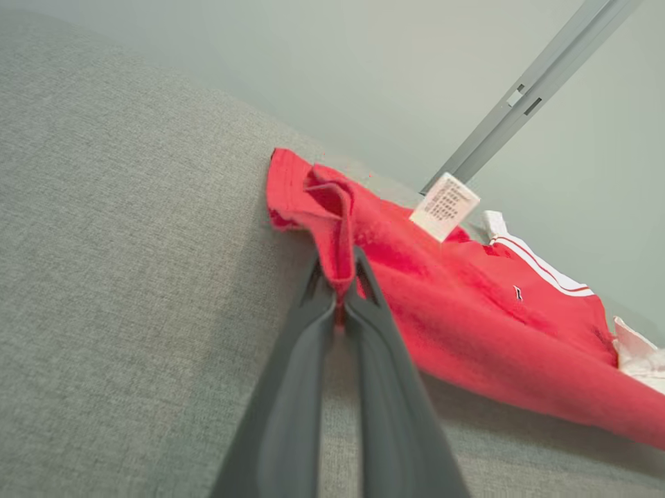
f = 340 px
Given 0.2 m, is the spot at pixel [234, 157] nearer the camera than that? No.
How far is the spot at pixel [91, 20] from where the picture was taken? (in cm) About 52.4 cm.
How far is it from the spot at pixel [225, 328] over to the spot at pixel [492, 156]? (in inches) Just about 26.1 in.
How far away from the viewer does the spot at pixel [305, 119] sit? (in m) Depth: 0.627 m.
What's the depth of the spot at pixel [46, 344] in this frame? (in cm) Close to 12.6 cm.
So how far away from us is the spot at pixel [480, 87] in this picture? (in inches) It's about 22.6 in away.
